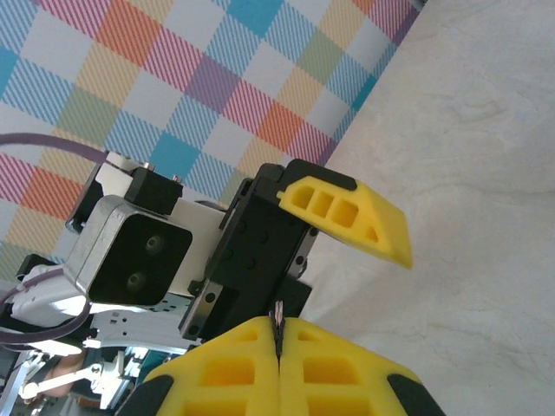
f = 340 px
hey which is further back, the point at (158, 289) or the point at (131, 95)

the point at (131, 95)

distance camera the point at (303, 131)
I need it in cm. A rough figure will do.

about 80 centimeters

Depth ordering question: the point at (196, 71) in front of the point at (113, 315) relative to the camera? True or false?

false

